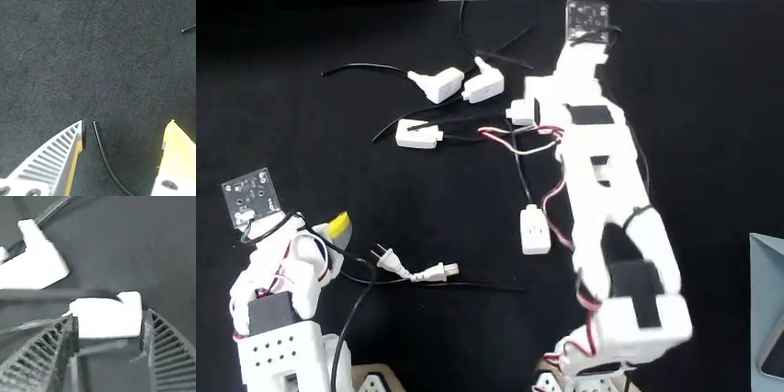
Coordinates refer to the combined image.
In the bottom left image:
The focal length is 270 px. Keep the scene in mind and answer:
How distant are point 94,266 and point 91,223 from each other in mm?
40

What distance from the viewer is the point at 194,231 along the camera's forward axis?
8.87 inches

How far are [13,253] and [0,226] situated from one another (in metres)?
0.031

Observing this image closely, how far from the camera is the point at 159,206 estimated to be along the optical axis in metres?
0.234

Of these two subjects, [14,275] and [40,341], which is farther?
[14,275]

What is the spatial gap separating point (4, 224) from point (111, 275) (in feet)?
0.358

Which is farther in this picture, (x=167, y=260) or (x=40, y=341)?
(x=167, y=260)

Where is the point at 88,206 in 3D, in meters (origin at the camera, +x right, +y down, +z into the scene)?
(-0.009, -0.078, 0.242)

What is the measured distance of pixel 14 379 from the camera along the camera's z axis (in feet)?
0.298

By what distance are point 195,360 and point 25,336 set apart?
154 mm

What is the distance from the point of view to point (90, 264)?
0.228 meters

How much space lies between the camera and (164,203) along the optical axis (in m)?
0.235

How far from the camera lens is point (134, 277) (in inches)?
8.72

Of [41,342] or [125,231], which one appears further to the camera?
[125,231]

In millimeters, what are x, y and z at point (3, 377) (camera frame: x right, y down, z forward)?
(-31, 27, 91)

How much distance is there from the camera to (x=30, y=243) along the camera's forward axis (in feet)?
0.693

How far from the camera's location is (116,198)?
241 millimetres
